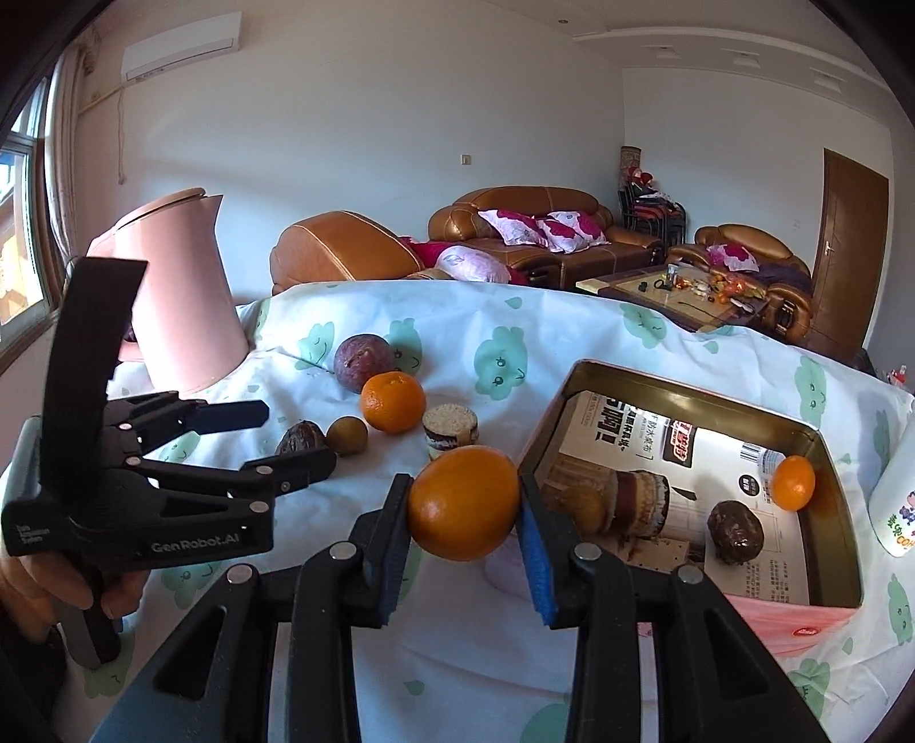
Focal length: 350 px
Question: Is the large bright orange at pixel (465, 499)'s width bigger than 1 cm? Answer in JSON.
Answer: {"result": true}

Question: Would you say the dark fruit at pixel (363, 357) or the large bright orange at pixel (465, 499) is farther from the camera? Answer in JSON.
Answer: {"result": "dark fruit"}

